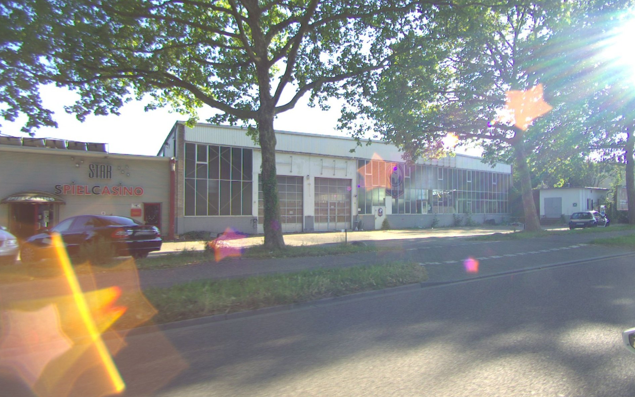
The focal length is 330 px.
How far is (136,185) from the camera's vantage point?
21092 millimetres

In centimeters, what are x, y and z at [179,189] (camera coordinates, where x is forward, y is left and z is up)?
(2245, 935, 57)

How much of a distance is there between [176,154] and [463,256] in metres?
19.2

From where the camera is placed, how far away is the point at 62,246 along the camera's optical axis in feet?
26.6

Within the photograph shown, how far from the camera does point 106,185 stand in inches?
801

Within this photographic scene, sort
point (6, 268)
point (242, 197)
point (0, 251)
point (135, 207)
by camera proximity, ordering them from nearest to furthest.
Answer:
1. point (6, 268)
2. point (0, 251)
3. point (135, 207)
4. point (242, 197)

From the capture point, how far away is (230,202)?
79.8ft

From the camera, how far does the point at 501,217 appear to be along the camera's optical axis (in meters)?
39.7

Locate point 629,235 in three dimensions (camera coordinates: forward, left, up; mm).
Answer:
(14371, -13722, -1581)

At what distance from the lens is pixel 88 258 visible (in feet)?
28.0

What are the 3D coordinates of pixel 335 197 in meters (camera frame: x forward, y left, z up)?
(29.59, -1.61, 0.12)

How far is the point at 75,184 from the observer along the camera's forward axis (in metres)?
19.5

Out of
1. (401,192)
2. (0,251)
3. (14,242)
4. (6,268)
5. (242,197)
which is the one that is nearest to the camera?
(6,268)

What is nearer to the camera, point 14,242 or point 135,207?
point 14,242

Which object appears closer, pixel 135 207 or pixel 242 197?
pixel 135 207

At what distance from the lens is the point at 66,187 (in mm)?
19228

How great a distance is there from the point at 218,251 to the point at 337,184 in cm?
2029

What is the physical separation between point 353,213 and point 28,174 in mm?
22806

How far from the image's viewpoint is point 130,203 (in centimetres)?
2096

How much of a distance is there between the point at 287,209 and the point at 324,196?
150 inches

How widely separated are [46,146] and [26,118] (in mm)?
10229

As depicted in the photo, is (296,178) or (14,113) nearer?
(14,113)

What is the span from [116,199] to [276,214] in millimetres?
15295
